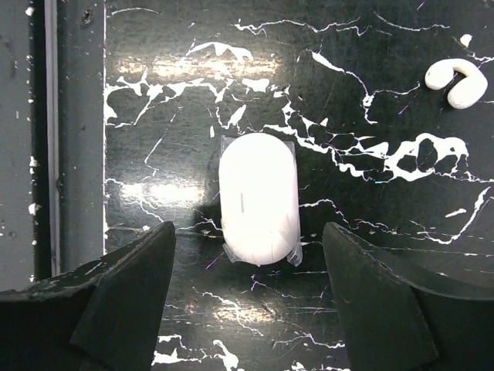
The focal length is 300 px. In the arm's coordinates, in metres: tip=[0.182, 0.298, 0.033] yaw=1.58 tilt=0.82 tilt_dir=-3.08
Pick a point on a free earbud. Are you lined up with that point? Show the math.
Free earbud: pixel (467, 92)
Spot straight below the gripper: (246, 227)
Gap right in the picture: about 0.110 m
Gap up in the picture: about 0.066 m
Picture right, in the arm's axes = (cos(yaw), sin(yaw)) = (cos(1.58), sin(1.58)) = (-0.009, 1.000)
Picture up, in the arm's axes = (-sin(yaw), cos(yaw)) = (-1.000, -0.009)
Move = gap right * picture right + gap up * picture up = 0.110 * (-0.009, 1.000) + 0.066 * (-1.000, -0.009) = (-0.067, 0.109) m
New position = tip + move = (0.182, 0.298) + (-0.067, 0.109) = (0.115, 0.407) m
Distance to move = sqrt((-0.067)^2 + 0.109^2) = 0.128 m
Lined up (within 0.02 m)? 0.128 >= 0.02, so no
